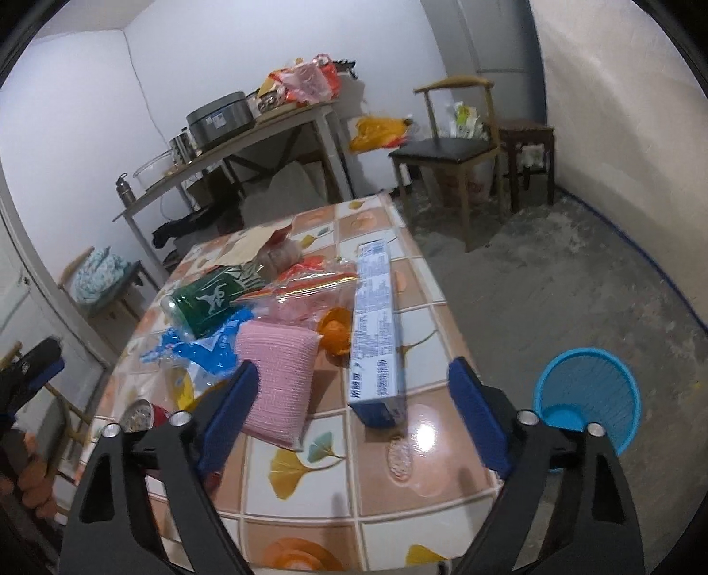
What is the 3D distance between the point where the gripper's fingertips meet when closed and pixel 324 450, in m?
0.116

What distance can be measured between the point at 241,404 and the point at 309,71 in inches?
44.07

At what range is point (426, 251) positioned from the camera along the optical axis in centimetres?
118.2

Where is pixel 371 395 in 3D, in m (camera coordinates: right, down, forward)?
(0.013, 0.068, 0.172)

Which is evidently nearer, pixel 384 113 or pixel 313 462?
pixel 313 462

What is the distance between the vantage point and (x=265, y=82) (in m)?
1.256

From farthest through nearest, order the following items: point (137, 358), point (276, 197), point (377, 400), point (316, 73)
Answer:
1. point (276, 197)
2. point (316, 73)
3. point (137, 358)
4. point (377, 400)

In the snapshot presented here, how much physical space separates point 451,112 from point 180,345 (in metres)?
2.281

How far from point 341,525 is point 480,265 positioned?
1.049 m

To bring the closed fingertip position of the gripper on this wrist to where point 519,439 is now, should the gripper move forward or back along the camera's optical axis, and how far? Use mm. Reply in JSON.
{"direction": "back", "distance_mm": 67}

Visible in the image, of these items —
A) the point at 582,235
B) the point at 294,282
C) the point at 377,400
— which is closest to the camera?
the point at 377,400

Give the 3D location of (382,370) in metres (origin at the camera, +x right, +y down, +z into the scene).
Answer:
(0.022, 0.054, 0.185)

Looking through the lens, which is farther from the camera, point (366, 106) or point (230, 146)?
point (366, 106)

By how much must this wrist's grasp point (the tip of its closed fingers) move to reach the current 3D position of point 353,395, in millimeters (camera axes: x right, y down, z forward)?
(0, 33, 48)

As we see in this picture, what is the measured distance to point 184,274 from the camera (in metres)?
0.595

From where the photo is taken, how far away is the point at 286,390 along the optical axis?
208 mm

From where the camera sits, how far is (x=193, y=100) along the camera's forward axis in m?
1.661

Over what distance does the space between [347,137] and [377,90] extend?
0.486 meters

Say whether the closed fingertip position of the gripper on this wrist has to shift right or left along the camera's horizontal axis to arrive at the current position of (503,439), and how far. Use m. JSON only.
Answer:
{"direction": "right", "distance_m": 0.043}

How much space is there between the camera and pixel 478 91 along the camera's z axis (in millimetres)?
1244

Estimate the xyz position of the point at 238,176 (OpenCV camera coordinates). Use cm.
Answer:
(-94.6, -98.5, 200.9)

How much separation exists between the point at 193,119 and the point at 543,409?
1.519 m

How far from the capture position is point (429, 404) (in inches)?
7.86

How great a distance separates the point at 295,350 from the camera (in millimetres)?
221

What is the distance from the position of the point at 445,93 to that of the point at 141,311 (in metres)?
2.880

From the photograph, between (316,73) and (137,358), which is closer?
(137,358)

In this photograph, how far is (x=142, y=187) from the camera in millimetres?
1014
